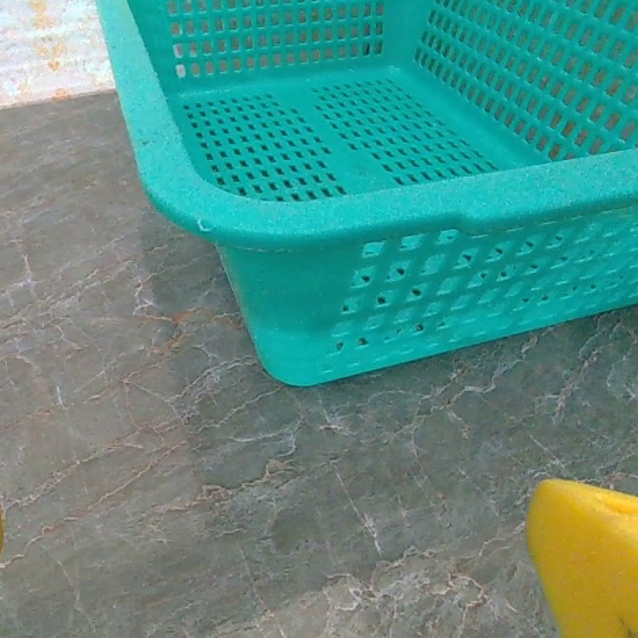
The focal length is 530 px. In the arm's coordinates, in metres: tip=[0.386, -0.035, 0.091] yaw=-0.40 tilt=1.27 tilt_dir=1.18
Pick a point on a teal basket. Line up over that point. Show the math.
Teal basket: at (406, 211)
Where the gripper would land: (272, 636)
Gap right in the image ≈ 0.031 m
Gap up in the image ≈ 0.050 m
Image right, in the arm's axes = (cos(yaw), sin(yaw)) = (cos(-0.40), sin(-0.40)) = (0.921, -0.389)
Image up, in the arm's axes = (-sin(yaw), cos(yaw)) = (0.389, 0.921)
Move = gap right × image right + gap up × image up = 0.031 × (0.921, -0.389) + 0.050 × (0.389, 0.921) = (0.048, 0.034) m
Goal = tip + move = (0.386, -0.035) + (0.048, 0.034) = (0.434, -0.001) m
Length of the move = √(0.048² + 0.034²) = 0.059 m
Lined up already (within 0.02 m)? 0.059 ≥ 0.02, so no
